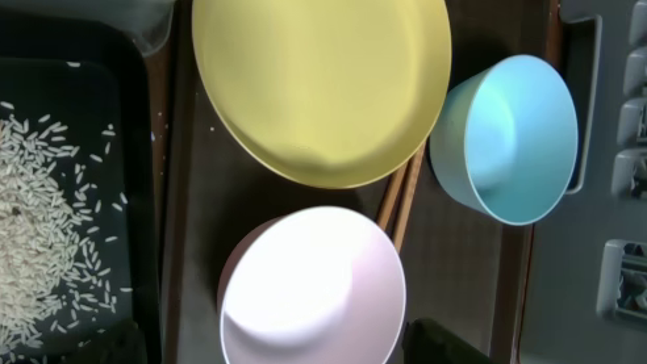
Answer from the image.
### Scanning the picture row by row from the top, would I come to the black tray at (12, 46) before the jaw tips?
Yes.

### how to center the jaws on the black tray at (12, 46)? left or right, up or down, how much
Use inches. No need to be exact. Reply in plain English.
Move the gripper 5 inches to the left and 2 inches up.

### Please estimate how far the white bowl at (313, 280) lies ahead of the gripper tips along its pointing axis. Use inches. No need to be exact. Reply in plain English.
6 inches from the fingertips.

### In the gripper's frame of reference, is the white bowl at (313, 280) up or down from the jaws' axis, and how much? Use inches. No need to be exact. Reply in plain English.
For the arm to point straight at the white bowl at (313, 280), its up/down shift in the gripper's frame is 4 inches down.

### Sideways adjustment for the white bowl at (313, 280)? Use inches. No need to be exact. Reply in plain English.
Just about 1 inch to the right.

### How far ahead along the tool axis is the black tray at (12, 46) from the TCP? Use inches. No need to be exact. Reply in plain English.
Roughly 6 inches ahead of the tips.

